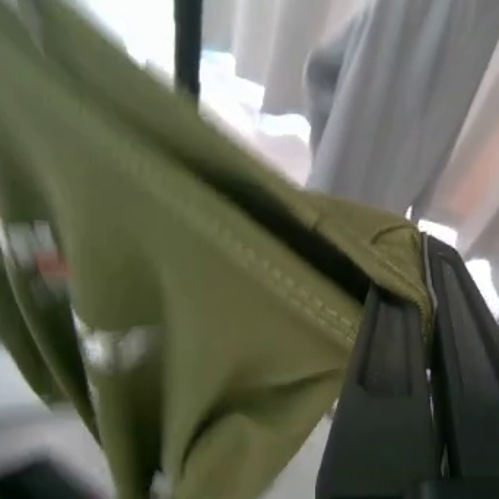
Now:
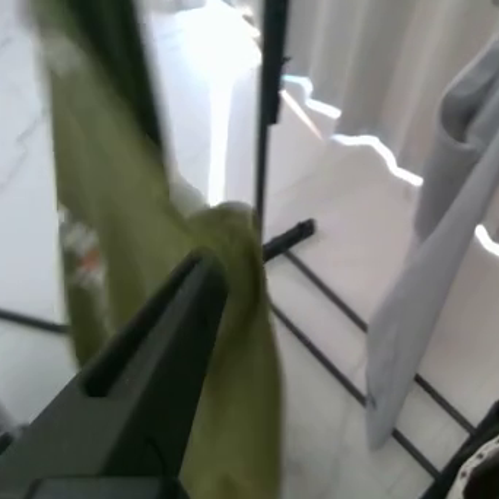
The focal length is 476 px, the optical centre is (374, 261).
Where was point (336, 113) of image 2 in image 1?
[260, 90]
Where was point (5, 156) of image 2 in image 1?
out of view
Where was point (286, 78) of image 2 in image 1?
[208, 56]
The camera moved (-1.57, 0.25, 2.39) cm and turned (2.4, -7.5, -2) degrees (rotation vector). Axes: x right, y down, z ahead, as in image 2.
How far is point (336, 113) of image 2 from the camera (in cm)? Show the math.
In image 1: (260, 90)
Lens distortion: small
Without the rotation = (260, 90) rotated by (-2.4, 7.5, 2) degrees = (331, 113)
Disparity in x = 331 - 336 = -5 px, too small to triangulate
Depth ≈ 167.4 cm
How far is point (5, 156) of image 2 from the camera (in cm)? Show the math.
In image 1: out of view, so can't triangulate
Depth ≈ 128.0 cm
